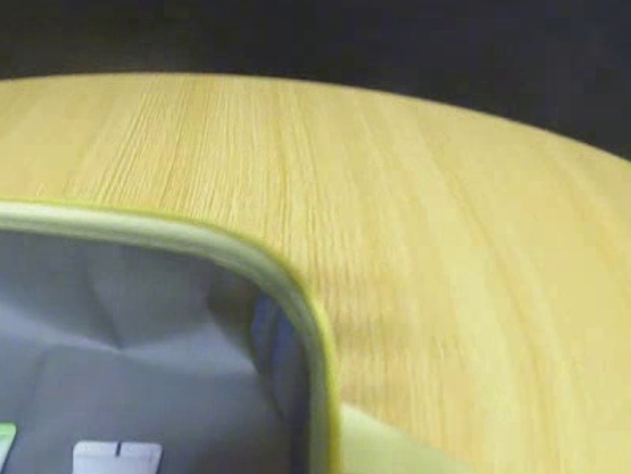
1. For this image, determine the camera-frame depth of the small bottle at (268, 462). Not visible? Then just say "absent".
absent
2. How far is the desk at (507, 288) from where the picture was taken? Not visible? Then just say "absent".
The desk at (507, 288) has a depth from the camera of 329 mm.
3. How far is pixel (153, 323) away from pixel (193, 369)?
The vector from pixel (153, 323) to pixel (193, 369) has a length of 30 mm.
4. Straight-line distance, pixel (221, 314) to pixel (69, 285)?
Measured point to point, pixel (221, 314) and pixel (69, 285) are 72 mm apart.
